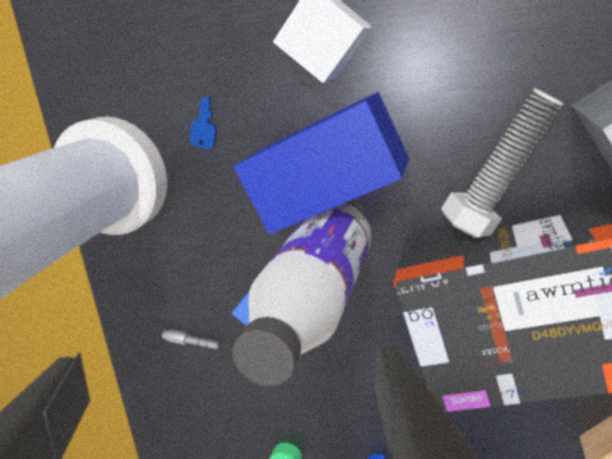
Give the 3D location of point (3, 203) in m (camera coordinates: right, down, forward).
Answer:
(-0.158, -0.014, 0.285)

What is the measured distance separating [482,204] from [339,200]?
0.296ft

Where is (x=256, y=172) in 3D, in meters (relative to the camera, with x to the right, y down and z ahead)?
(-0.031, -0.036, 0.343)

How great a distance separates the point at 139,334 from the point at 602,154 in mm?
388

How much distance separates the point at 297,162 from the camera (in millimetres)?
334

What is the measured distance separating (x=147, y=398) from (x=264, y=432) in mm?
116

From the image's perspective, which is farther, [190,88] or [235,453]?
[235,453]

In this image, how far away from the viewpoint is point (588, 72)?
32.1 centimetres

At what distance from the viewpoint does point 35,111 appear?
1545 millimetres

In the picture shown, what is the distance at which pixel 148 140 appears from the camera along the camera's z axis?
41.1cm

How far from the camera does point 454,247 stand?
0.361 m

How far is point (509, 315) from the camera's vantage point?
1.075 ft

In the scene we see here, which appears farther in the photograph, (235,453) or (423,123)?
(235,453)

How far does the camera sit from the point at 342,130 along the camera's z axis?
32.0cm

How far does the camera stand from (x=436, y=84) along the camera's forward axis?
1.135ft

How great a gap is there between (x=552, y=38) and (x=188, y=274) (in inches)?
12.28
